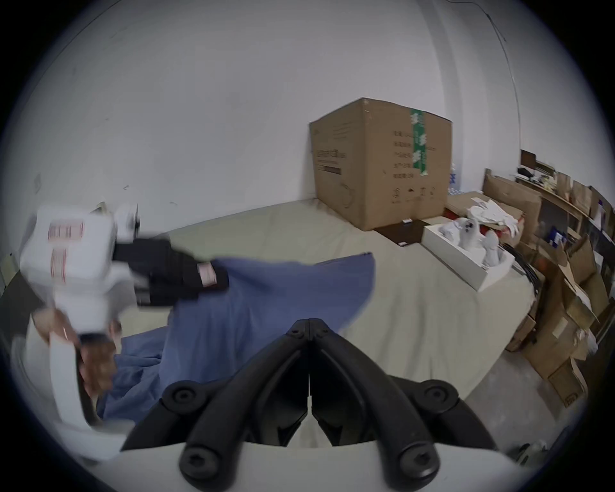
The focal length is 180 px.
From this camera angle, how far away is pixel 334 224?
76.7 cm

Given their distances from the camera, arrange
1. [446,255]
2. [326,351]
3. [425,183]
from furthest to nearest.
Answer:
1. [425,183]
2. [446,255]
3. [326,351]

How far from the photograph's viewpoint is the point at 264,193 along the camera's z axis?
1.08 meters

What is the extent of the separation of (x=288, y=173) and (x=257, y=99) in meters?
0.51

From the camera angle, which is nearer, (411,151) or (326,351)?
(326,351)

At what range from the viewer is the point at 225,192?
3.305 ft

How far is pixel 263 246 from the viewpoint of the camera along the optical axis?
2.100 feet

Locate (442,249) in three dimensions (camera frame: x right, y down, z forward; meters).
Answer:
(0.417, 0.010, 0.460)

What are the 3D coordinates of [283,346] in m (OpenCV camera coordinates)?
(-0.011, 0.047, 0.077)

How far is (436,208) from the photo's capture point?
74.3 cm

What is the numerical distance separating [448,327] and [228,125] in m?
1.26

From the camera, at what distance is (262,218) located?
90.8 cm

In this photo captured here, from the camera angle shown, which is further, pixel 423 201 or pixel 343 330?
pixel 423 201

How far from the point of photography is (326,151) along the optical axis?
84.7 cm

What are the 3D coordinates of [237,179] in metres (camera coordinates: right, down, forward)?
(-0.418, -0.404, 0.996)

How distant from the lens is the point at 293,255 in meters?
0.57

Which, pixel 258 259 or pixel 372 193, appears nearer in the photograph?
pixel 258 259

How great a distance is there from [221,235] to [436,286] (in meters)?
0.83

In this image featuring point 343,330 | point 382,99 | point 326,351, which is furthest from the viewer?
point 382,99

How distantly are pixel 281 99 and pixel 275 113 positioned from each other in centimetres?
10.1

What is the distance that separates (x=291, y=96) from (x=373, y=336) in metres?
1.22

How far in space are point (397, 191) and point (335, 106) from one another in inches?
29.90

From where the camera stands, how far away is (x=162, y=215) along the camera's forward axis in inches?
36.39
